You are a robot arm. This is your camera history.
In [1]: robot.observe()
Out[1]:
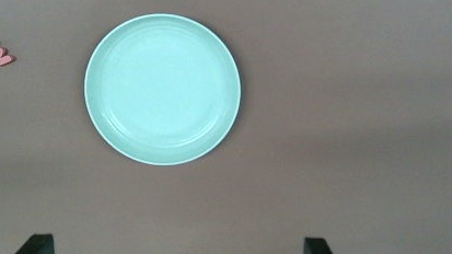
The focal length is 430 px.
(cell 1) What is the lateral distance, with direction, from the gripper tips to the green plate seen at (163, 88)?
0.047m to the left.

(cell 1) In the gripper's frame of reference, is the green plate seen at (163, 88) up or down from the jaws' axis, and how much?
0.018m up.

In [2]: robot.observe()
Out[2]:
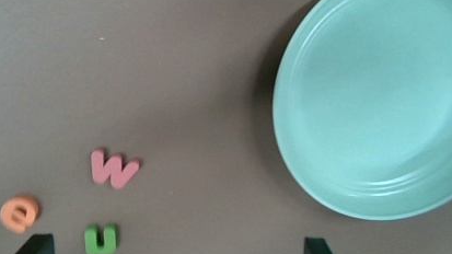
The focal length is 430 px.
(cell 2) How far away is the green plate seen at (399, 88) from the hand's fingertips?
Approximately 0.241m.

